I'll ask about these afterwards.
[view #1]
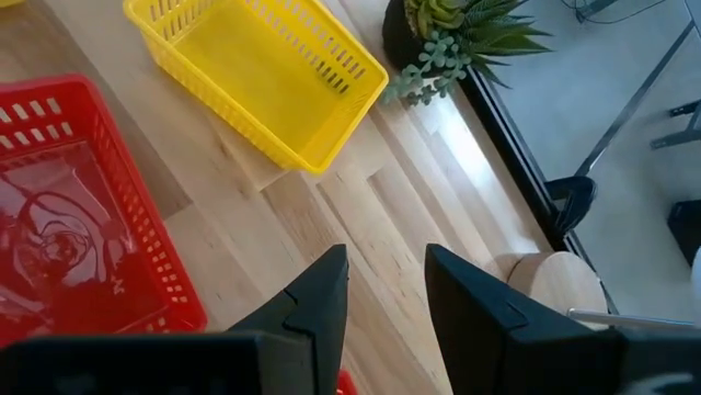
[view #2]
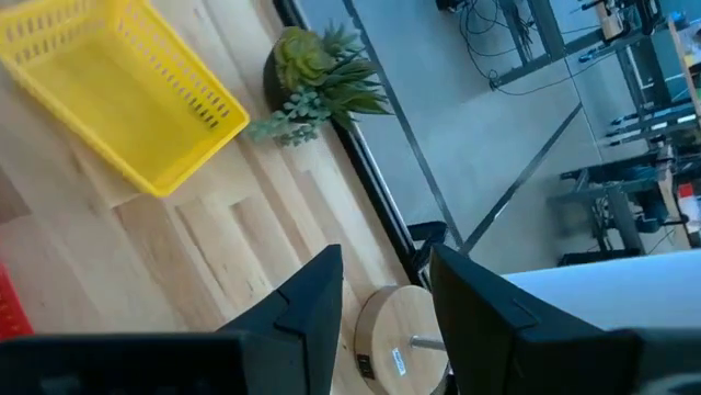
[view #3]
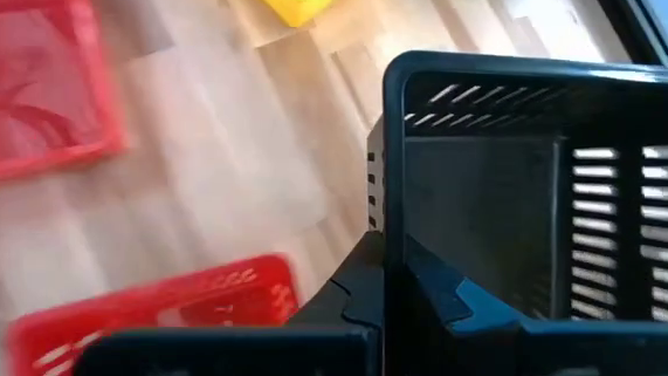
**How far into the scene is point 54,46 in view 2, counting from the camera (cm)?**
About 28.4 cm.

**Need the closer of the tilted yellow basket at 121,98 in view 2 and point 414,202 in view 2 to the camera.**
The tilted yellow basket at 121,98 in view 2.

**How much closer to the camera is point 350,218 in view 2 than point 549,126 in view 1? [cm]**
178.5 cm.

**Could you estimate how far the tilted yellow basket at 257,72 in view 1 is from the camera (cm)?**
About 29.9 cm.

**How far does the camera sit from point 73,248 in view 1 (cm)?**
About 21.5 cm.

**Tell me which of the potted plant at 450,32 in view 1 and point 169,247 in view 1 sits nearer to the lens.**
Point 169,247 in view 1.

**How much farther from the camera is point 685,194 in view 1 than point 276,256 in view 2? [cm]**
270.3 cm.

